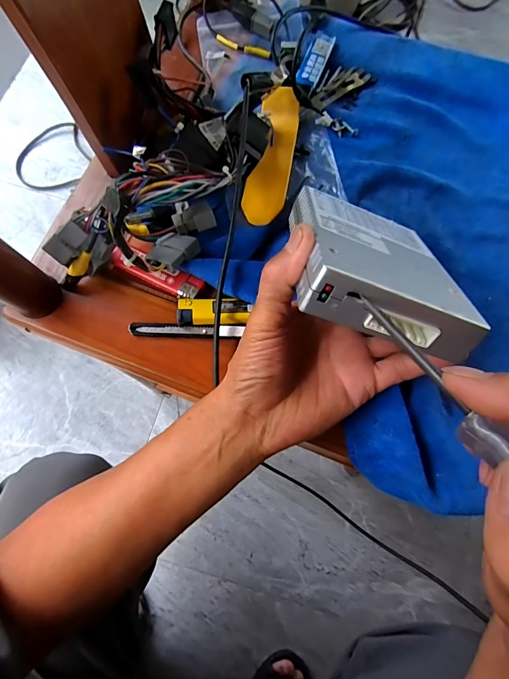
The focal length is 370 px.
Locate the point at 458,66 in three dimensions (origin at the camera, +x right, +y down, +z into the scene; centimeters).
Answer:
(20.6, -27.6, 37.8)

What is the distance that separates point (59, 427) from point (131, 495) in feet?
1.649

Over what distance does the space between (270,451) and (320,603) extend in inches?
21.13

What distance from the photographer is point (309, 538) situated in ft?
2.128

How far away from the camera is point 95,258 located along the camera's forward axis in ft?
0.947

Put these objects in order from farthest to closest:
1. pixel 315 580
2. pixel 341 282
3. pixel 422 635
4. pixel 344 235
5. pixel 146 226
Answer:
1. pixel 315 580
2. pixel 422 635
3. pixel 146 226
4. pixel 344 235
5. pixel 341 282

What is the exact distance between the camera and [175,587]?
0.619 metres

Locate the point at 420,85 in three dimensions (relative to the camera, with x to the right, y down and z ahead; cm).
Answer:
(16.6, -25.4, 37.3)

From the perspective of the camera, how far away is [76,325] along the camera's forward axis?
0.303 metres

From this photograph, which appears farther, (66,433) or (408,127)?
(66,433)

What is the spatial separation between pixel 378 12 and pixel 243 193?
0.916 metres

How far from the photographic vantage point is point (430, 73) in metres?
0.375

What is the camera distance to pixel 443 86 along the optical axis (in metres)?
0.372

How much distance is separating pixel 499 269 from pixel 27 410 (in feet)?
2.422

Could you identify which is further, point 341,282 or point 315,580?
point 315,580

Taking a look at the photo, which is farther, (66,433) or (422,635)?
(66,433)

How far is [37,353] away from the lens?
704 mm

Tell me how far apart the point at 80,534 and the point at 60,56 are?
318mm

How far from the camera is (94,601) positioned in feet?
0.881

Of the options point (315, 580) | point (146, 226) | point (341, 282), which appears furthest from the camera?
point (315, 580)

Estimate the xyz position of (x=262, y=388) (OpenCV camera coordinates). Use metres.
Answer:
(0.005, 0.030, 0.233)

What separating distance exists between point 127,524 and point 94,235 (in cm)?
20.5

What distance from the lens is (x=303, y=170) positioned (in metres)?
0.346
